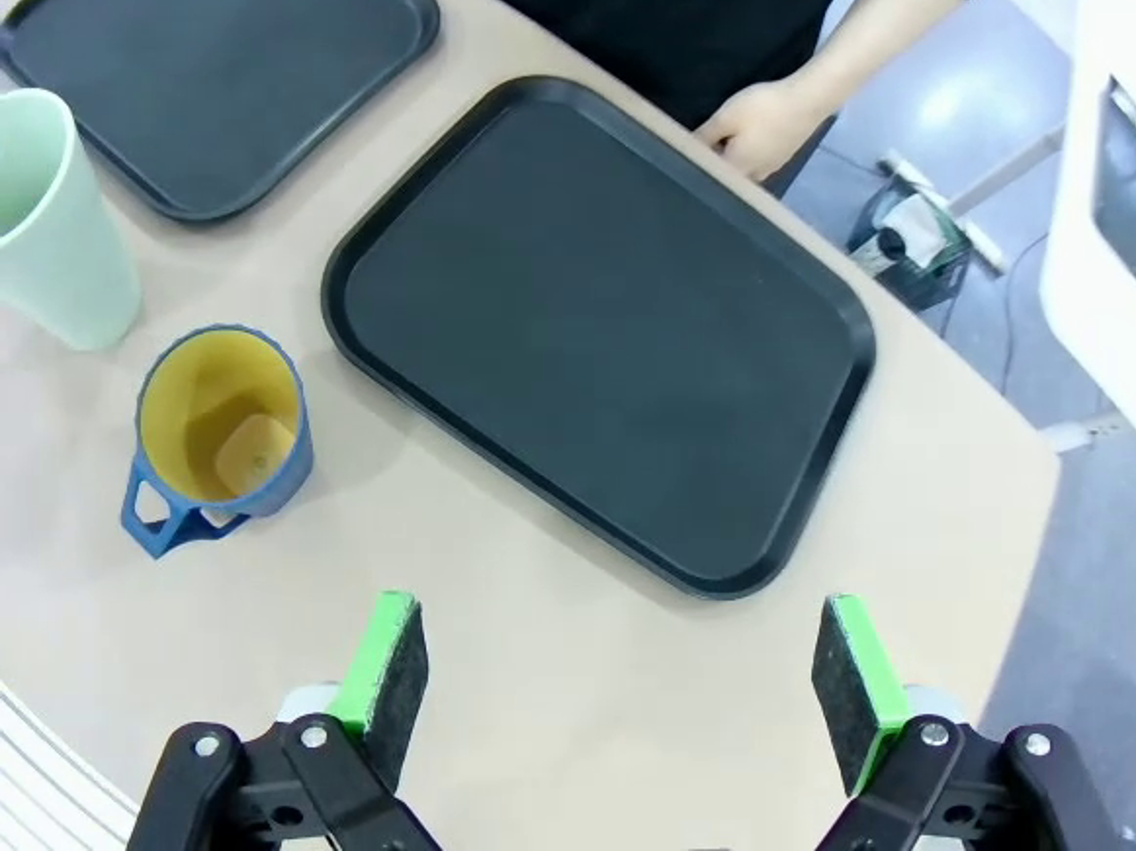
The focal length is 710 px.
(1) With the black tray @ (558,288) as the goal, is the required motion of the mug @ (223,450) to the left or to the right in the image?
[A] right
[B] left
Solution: [A]
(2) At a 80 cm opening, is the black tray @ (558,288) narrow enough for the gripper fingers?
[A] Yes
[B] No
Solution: [A]
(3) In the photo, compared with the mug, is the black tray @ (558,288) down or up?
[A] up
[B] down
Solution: [A]
